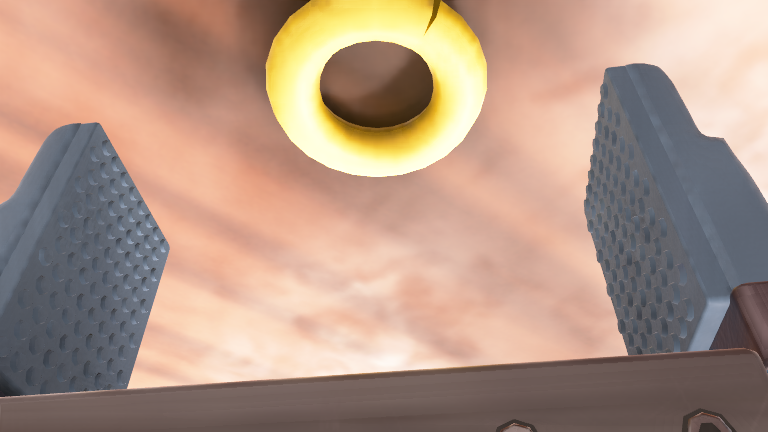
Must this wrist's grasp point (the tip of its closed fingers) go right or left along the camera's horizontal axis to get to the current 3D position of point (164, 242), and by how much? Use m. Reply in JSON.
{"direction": "left", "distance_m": 0.045}

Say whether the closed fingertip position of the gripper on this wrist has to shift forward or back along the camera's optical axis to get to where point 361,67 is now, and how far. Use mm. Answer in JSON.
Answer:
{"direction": "forward", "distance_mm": 38}

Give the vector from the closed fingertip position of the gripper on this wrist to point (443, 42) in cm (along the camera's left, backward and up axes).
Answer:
(-1.9, -1.7, 3.1)

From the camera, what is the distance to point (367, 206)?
0.21 m

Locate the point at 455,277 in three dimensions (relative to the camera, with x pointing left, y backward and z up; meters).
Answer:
(-0.027, -0.234, -0.023)

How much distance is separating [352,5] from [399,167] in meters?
0.05

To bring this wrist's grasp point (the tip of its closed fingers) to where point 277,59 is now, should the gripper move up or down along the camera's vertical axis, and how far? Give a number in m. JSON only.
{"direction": "up", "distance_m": 0.028}

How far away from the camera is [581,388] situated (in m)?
0.06

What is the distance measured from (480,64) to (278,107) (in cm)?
5.3

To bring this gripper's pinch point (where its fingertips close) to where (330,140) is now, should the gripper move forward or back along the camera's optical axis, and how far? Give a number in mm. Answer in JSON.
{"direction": "forward", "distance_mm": 40}

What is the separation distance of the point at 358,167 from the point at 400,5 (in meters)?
0.05

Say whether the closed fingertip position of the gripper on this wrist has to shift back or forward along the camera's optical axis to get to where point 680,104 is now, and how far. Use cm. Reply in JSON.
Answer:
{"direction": "back", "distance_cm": 2.8}

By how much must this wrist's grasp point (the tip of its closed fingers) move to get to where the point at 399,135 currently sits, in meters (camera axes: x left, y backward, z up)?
(-0.010, -0.043, 0.012)

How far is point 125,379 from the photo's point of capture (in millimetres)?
121

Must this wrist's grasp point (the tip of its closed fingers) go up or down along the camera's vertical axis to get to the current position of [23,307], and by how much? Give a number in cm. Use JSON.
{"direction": "down", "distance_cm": 2.4}

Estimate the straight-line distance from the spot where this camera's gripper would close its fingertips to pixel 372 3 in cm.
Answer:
4.0

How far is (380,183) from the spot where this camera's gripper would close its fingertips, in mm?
69

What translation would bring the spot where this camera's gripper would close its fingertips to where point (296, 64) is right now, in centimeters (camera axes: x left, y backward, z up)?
(1.6, -2.1, 2.7)

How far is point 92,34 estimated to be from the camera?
16.1cm

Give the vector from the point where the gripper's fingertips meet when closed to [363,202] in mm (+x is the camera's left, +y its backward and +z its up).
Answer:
(1, -75, -5)
